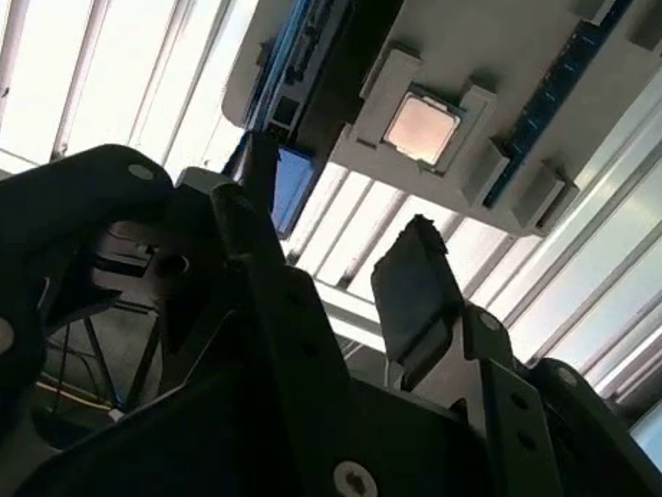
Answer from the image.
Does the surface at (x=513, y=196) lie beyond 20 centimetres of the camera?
Yes
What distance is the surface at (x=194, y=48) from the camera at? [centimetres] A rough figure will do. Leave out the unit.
31
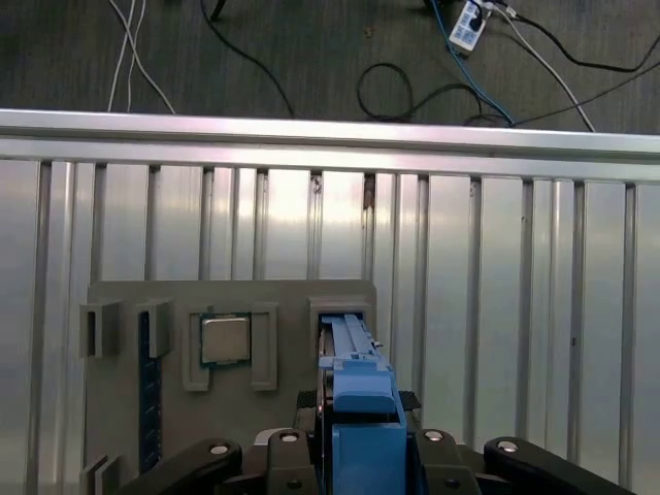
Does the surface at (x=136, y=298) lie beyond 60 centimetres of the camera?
No
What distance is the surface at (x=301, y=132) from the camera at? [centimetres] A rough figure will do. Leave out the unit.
30
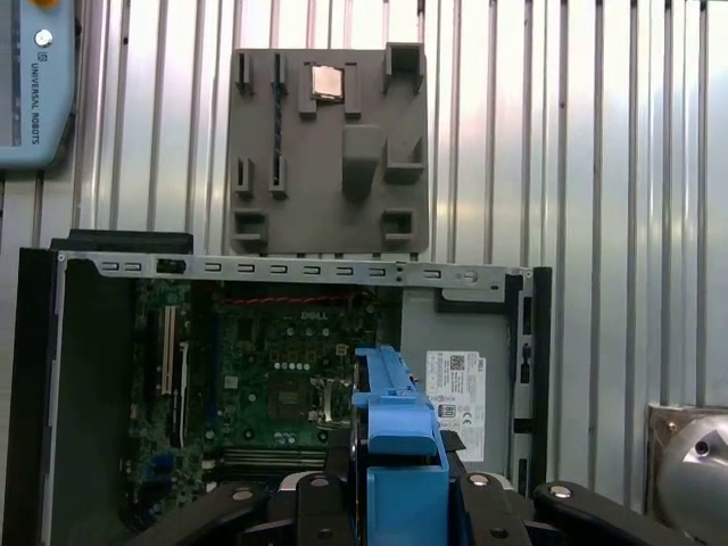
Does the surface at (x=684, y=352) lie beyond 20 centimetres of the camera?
Yes
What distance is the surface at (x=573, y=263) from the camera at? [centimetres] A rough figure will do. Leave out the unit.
49
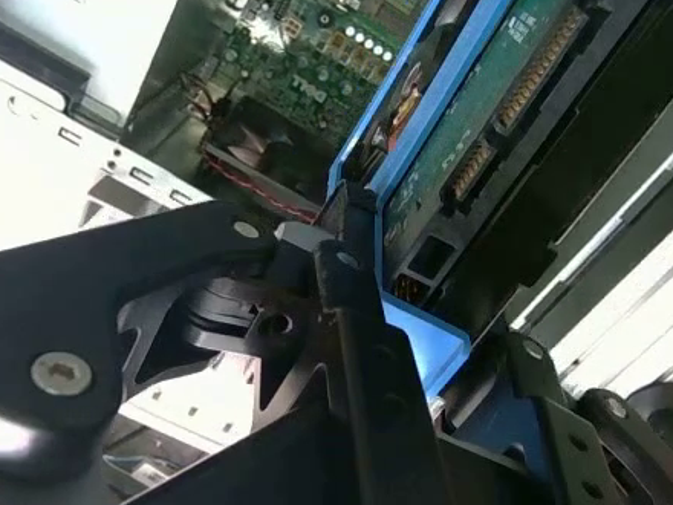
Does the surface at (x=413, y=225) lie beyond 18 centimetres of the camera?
No
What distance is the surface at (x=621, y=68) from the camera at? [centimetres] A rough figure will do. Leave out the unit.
11
